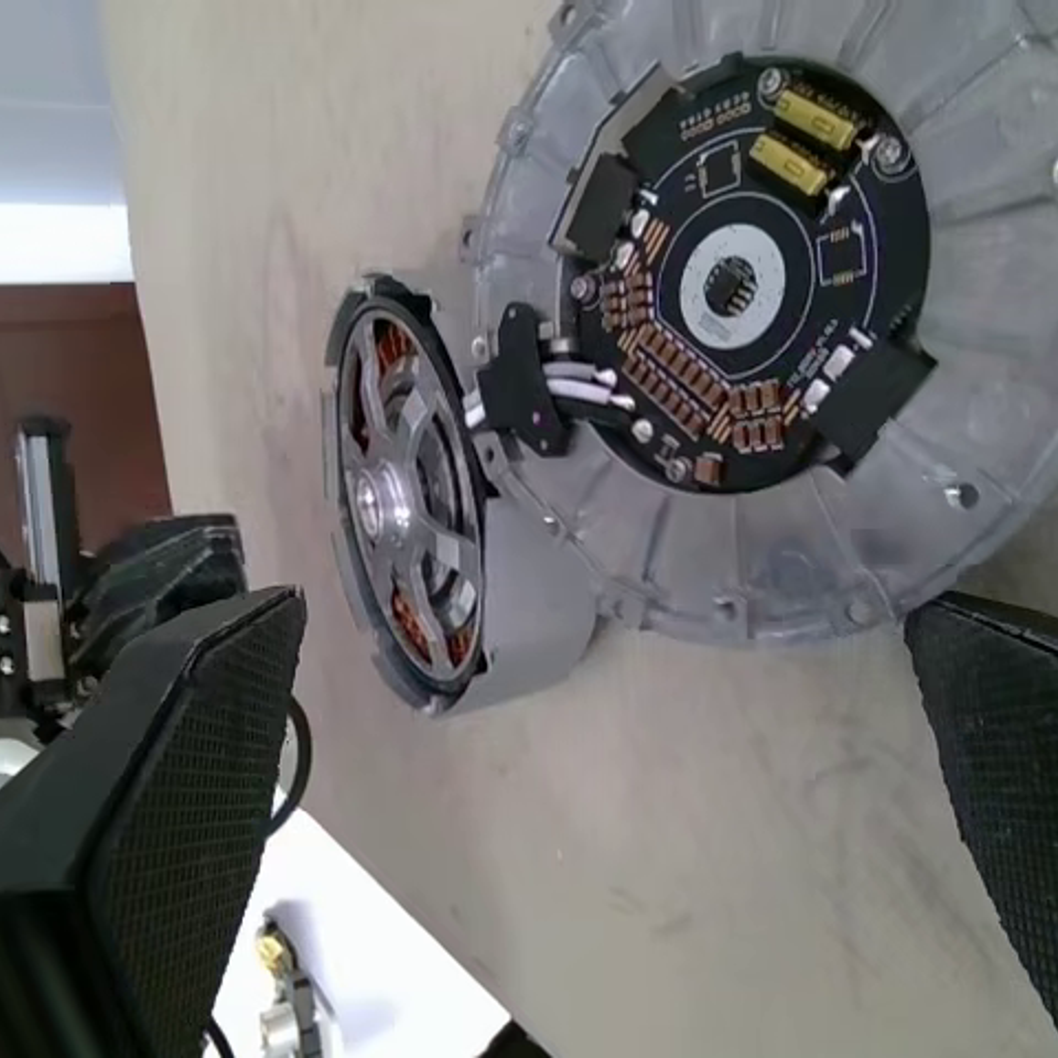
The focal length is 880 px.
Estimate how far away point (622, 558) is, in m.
0.124
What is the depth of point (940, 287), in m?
0.087
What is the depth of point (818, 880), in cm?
12.9
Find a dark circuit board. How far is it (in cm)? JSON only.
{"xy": [750, 236], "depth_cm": 10.7}
